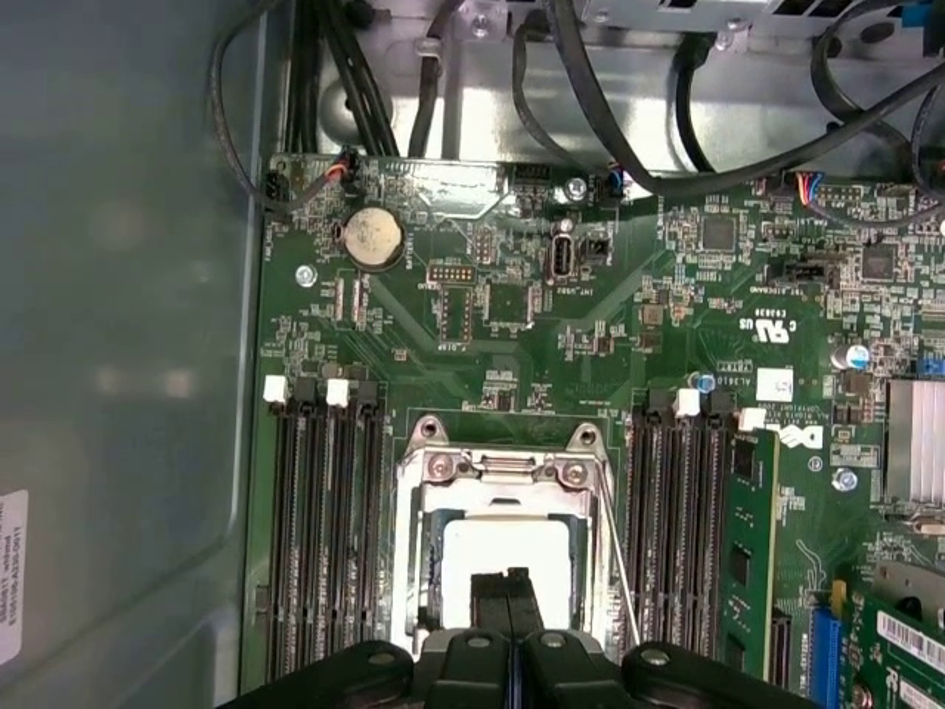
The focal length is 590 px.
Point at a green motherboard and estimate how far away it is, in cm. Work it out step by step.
Location: (513, 306)
Endpoints: (255, 423), (886, 428)
Size in pixels = √((886 − 255)² + (428 − 423)²) = 631 px
Real size ≈ 22.5 cm
Distance = focal length × real size ÷ size in pixels = 590 × 22.5 ÷ 631 = 21.0 cm
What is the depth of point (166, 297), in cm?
15.1
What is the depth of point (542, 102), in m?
0.223
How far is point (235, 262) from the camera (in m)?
0.193
